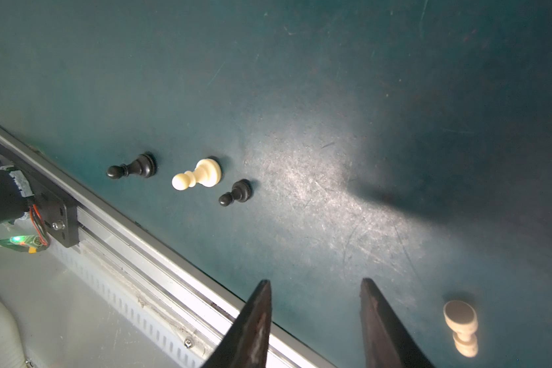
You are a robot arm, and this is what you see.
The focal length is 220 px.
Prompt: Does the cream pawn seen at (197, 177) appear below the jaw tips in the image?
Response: No.

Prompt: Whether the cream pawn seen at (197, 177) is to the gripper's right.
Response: No.

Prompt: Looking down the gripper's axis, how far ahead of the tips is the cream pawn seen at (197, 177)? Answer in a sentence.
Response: In the pointing direction, the distance still to close between the jaws and the cream pawn seen at (197, 177) is 8.5 centimeters.

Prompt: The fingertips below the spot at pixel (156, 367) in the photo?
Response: No.

